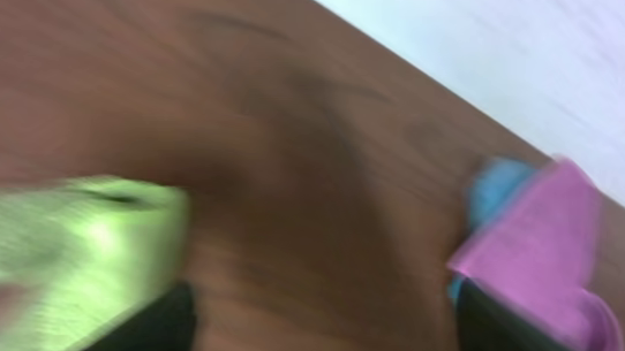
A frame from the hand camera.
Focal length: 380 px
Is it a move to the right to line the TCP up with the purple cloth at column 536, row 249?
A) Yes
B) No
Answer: A
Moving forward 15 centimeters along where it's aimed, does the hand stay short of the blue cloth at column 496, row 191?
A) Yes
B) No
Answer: A
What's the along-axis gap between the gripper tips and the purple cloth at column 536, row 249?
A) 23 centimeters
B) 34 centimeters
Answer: A
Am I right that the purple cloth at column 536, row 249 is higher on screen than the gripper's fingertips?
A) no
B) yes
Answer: B
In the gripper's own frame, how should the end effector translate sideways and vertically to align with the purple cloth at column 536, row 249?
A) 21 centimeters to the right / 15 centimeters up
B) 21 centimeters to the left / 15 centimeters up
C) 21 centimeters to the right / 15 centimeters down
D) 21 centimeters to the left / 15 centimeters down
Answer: C
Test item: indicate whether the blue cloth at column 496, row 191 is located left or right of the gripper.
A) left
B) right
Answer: B
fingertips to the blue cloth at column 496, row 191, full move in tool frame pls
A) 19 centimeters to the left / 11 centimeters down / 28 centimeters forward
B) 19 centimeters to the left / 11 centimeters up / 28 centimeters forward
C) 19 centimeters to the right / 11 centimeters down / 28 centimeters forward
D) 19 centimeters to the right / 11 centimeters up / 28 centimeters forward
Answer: C
